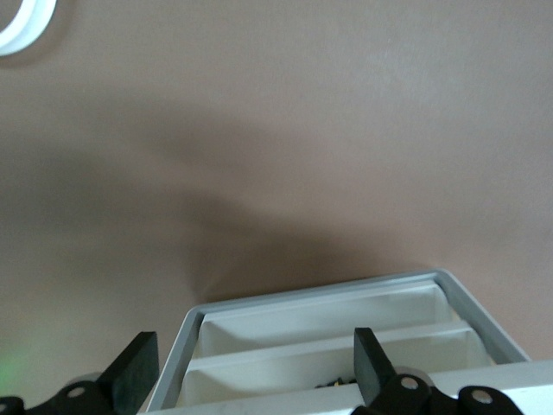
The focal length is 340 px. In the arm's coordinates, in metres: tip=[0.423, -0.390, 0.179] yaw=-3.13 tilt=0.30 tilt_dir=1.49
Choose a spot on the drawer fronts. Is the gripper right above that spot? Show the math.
Drawer fronts: at (328, 332)
Spot straight below the gripper: (273, 202)
Gap right in the image ≈ 0.056 m
Gap up in the image ≈ -0.135 m
Image right, in the arm's axes = (cos(yaw), sin(yaw)) = (cos(-3.13), sin(-3.13)) = (-1.000, -0.012)
Image up, in the arm's axes = (-sin(yaw), cos(yaw)) = (0.012, -1.000)
Move = gap right × image right + gap up × image up = 0.056 × (-1.000, -0.012) + (-0.135) × (0.012, -1.000) = (-0.058, 0.134) m
Goal = tip + move = (0.423, -0.390) + (-0.058, 0.134) = (0.365, -0.256) m
Distance to move = √((-0.058)² + 0.134²) = 0.146 m
Lined up (within 0.02 m)? 0.146 ≥ 0.02, so no
